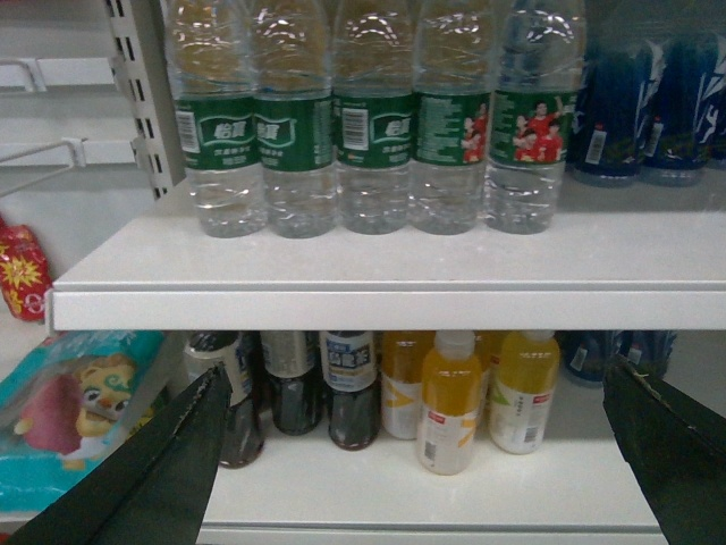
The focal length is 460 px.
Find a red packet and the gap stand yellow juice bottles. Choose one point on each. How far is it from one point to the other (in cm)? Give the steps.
Red packet: at (20, 274), depth ≈ 69.7 cm
Gap stand yellow juice bottles: at (450, 397), depth ≈ 47.1 cm
Offset across the image ≈ 63.6 cm
Depth offset = 69.7 − 47.1 = 22.6 cm
Straight-line distance = √(offset across the image² + depth offset²) = √(63.6² + 22.6²) = 67.5 cm
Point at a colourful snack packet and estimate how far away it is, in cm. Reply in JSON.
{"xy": [68, 410], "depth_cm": 49.3}
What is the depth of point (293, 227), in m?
0.395
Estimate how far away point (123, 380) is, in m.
0.541
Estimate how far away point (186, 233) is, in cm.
41.5
